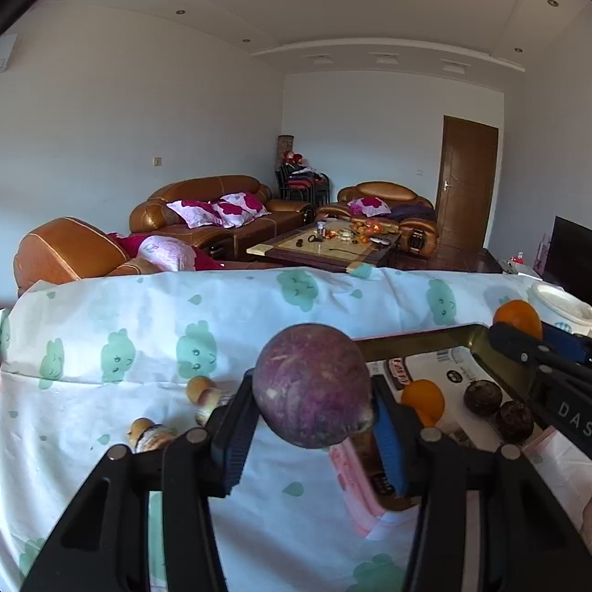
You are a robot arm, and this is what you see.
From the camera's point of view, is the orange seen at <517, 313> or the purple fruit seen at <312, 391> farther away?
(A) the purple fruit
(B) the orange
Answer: (B)
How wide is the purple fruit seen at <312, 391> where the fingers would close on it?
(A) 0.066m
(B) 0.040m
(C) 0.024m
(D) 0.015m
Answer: (B)
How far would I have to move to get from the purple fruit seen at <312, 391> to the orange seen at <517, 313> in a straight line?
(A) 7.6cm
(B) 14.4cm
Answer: (B)
